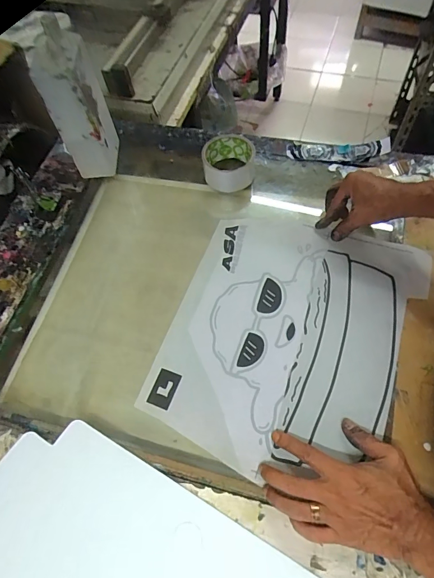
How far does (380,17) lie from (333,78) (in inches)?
15.03

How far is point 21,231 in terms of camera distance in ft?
1.908

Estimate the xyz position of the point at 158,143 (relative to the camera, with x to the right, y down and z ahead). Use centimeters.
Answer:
(-10.8, -27.2, 66.3)

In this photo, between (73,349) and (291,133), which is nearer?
(73,349)

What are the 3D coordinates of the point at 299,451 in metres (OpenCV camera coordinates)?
(0.093, 0.183, 0.402)

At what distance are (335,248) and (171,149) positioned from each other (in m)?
0.345

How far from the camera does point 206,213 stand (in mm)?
628

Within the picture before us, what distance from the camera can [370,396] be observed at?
0.444 m

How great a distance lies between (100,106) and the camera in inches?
22.66

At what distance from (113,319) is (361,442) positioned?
37.5cm

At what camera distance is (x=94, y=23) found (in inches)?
32.95

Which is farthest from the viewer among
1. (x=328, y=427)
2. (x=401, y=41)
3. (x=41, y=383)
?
(x=401, y=41)

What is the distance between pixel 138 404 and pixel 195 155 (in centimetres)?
43.8

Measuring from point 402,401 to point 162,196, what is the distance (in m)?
0.496

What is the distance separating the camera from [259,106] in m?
1.788

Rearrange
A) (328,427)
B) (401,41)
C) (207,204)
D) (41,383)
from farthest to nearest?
1. (401,41)
2. (207,204)
3. (41,383)
4. (328,427)

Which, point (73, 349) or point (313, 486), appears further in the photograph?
point (73, 349)

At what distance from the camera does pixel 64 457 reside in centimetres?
42.1

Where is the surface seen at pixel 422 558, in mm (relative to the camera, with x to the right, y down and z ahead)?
(190, 250, 330)

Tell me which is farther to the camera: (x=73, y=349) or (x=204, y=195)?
(x=204, y=195)

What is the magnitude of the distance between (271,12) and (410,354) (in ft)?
4.480

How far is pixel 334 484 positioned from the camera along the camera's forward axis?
37.1cm

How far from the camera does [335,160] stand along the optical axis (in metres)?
0.618
